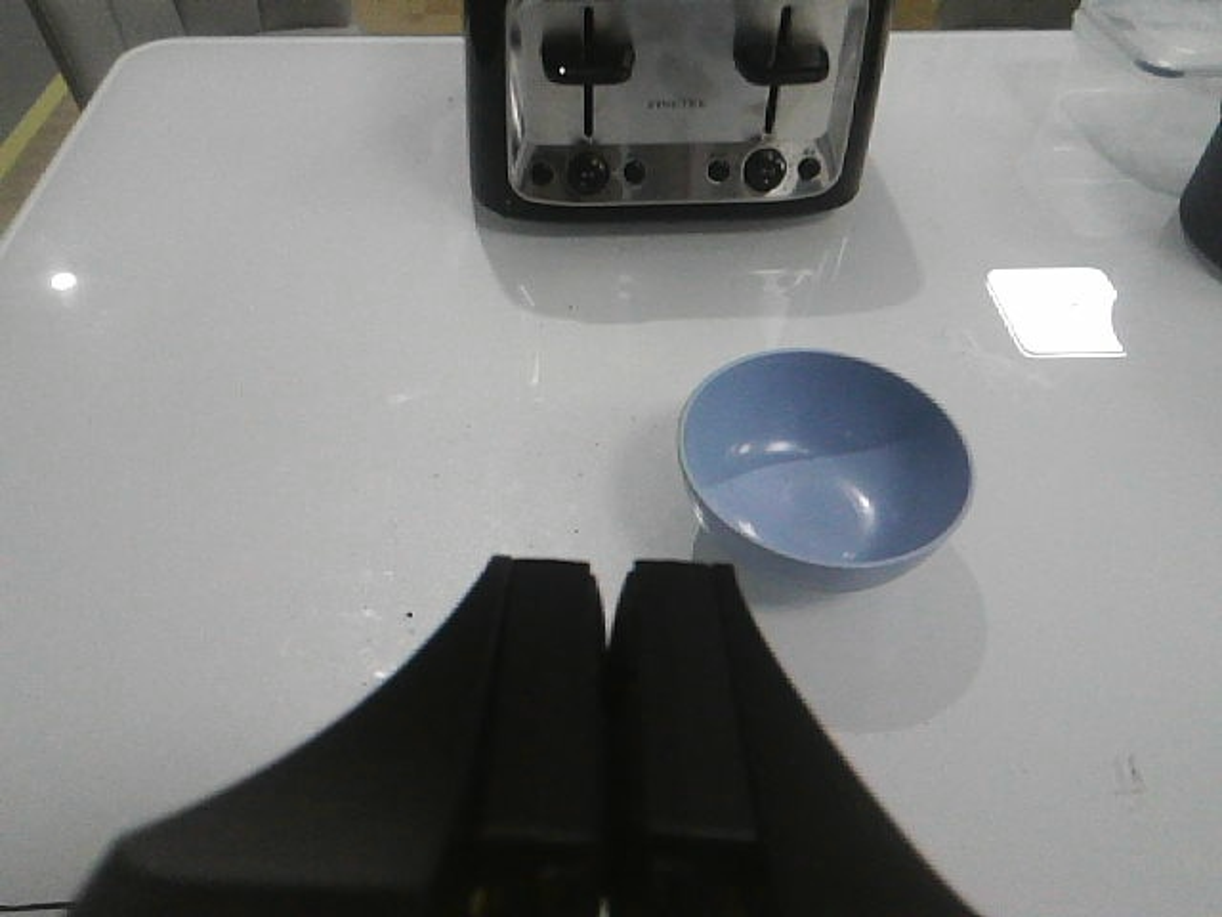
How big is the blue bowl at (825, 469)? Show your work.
True size: about 13.1 cm
Edges: (679, 422), (963, 512)
Size in pixels = sqrt((963 - 679)^2 + (512 - 422)^2) = 298 px
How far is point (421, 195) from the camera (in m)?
0.66
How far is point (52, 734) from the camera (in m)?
0.39
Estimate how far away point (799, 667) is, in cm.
41.3
